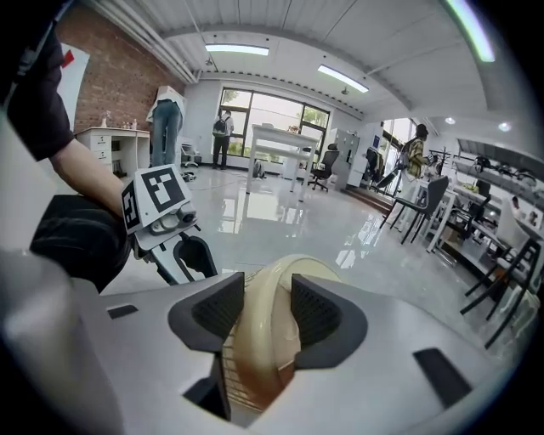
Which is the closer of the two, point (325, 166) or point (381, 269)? Point (381, 269) is nearer the lens.
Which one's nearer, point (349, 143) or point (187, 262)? Point (187, 262) is closer to the camera.
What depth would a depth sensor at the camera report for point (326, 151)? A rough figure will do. Maybe 2.9 meters.
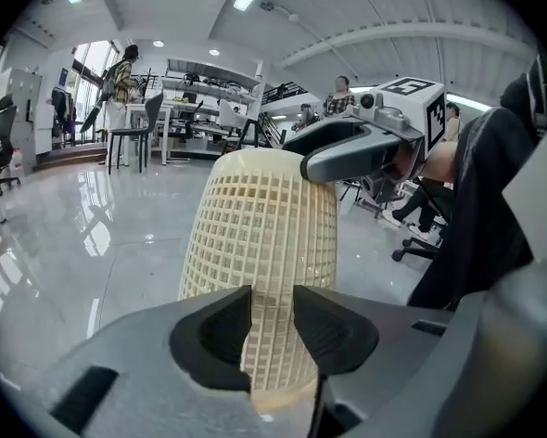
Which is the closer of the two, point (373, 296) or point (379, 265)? Point (373, 296) is nearer the lens.
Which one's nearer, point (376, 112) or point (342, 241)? Point (376, 112) is closer to the camera.
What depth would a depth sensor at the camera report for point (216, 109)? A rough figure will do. Maybe 2.1 meters.
